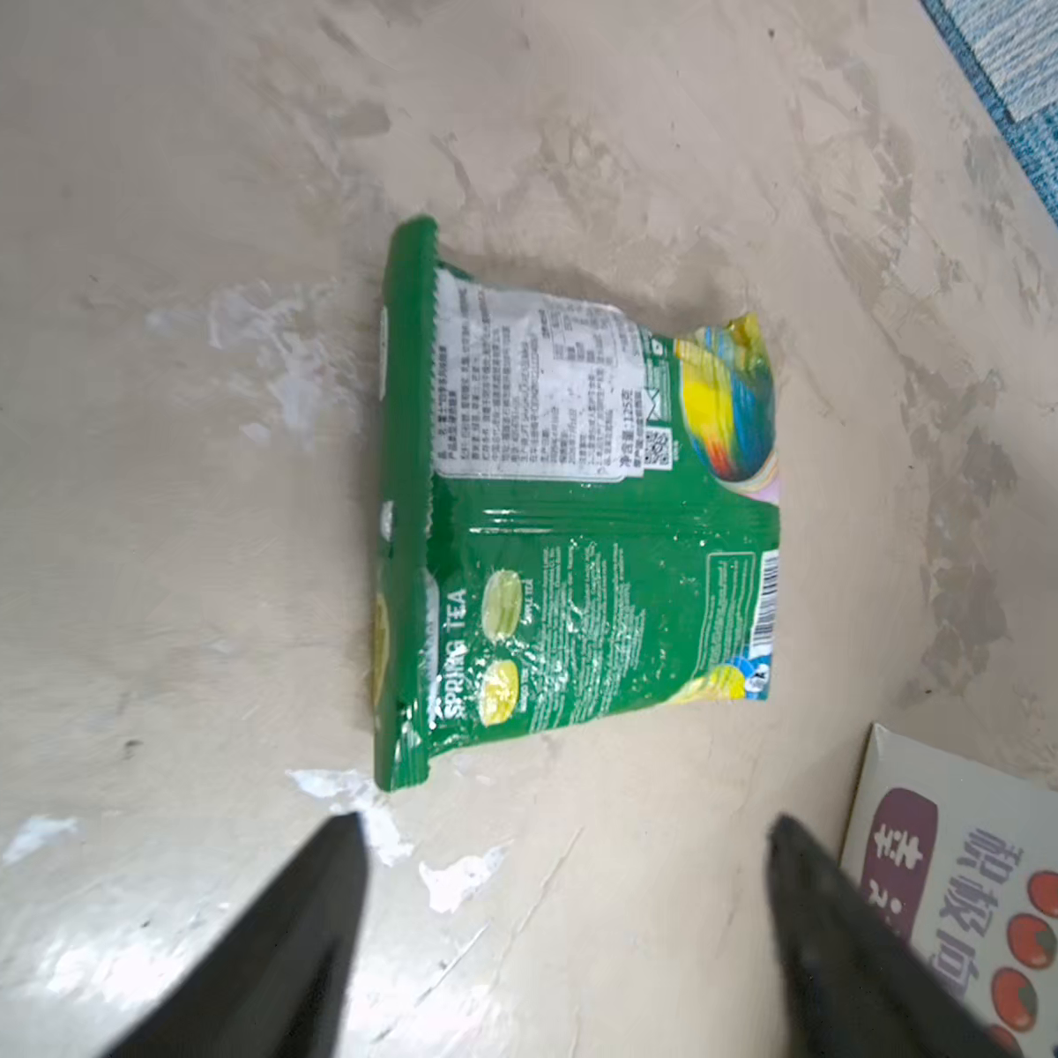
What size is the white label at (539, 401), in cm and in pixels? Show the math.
Physical span ≈ 4.8 cm
Edges: (537, 479), (544, 295)
Span in pixels = √((544 − 537)² + (479 − 295)²) = 184 px
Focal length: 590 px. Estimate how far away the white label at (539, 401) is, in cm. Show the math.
Depth = focal length × physical span ÷ span in pixels = 590 × 4.8 ÷ 184 = 15.4 cm
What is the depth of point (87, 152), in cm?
14.3
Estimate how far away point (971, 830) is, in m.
0.223
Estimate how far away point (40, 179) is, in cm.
13.8
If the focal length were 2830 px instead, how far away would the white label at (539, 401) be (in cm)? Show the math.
Depth = focal length × physical span ÷ span in pixels = 2830 × 4.8 ÷ 184 = 73.8 cm
